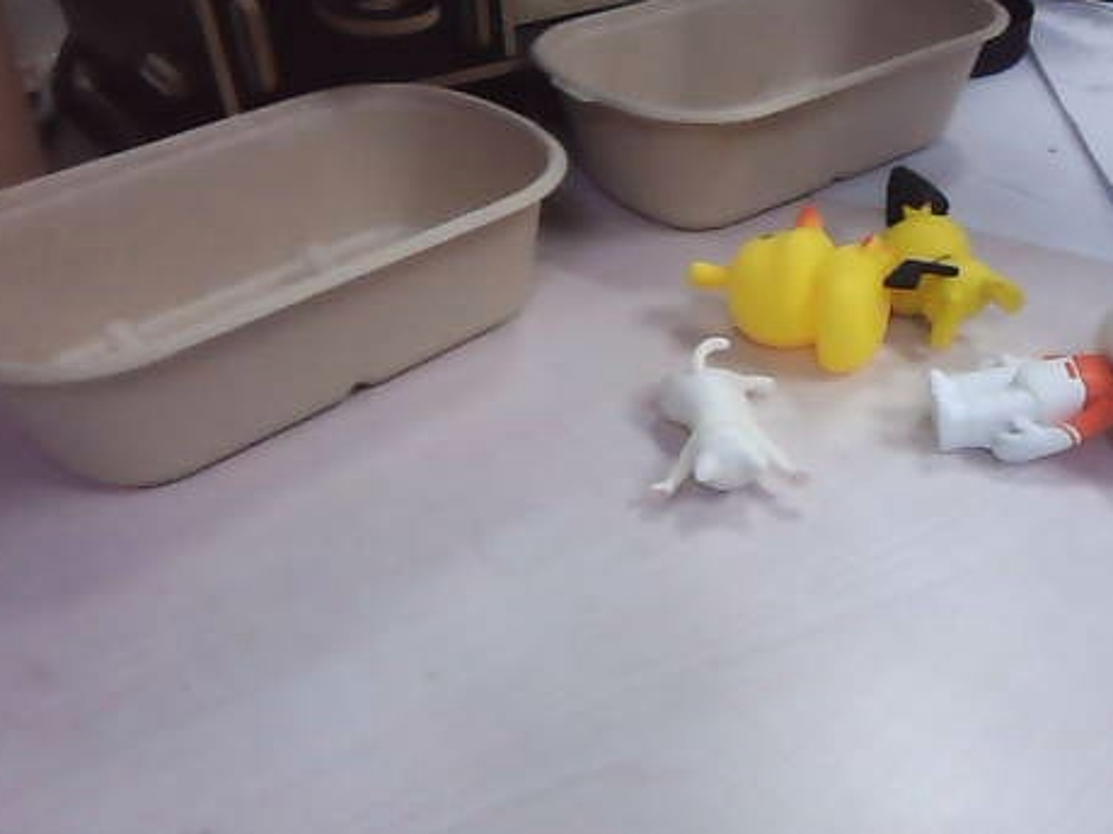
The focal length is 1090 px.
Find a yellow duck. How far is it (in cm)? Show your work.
Location: (802, 288)
Edge pixels: (738, 251), (886, 323)
Size in pixels = sqrt((886 - 738)^2 + (323 - 251)^2) = 165 px
Actual size ≈ 5.0 cm
Distance = focal length * actual size / size in pixels = 1090 * 5.0 / 165 = 33.0 cm
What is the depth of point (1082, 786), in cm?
22.9
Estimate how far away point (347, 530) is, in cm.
28.5
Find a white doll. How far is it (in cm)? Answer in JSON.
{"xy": [724, 453], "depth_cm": 30.1}
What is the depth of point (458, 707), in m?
0.24
